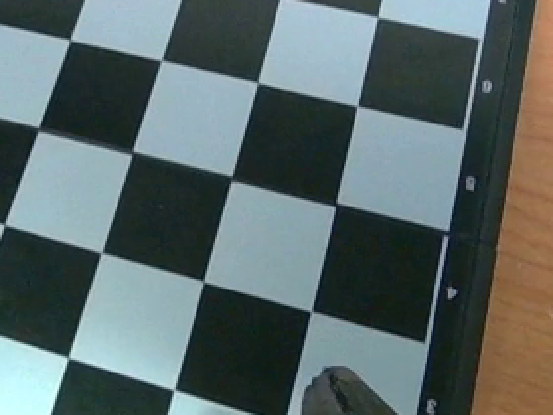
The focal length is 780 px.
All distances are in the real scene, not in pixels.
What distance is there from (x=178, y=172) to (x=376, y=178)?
59 millimetres

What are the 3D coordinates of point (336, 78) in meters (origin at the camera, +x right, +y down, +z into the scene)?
(0.018, -0.041, 0.246)

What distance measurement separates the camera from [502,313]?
0.248 meters

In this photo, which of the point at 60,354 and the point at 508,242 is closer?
the point at 60,354

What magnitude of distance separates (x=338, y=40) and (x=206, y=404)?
4.66 inches

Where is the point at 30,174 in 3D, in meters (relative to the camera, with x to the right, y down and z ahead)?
(-0.076, -0.010, 0.233)

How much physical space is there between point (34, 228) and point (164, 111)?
5.4cm

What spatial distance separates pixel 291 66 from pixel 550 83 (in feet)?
0.281

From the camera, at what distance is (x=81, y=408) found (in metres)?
0.218

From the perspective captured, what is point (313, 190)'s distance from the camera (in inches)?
9.33

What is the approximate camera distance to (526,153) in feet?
0.854

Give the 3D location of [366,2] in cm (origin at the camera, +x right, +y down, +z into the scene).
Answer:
(2.9, -6.6, 25.4)

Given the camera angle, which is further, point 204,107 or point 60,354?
point 204,107

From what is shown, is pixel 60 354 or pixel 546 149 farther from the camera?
pixel 546 149

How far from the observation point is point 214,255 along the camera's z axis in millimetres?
231

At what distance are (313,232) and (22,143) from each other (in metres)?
0.094

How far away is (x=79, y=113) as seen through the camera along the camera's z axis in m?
0.239

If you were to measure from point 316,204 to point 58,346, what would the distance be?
86 mm

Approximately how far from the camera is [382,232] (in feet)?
0.772

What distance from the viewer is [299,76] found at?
0.246m

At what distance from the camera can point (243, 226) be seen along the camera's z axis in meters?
0.233
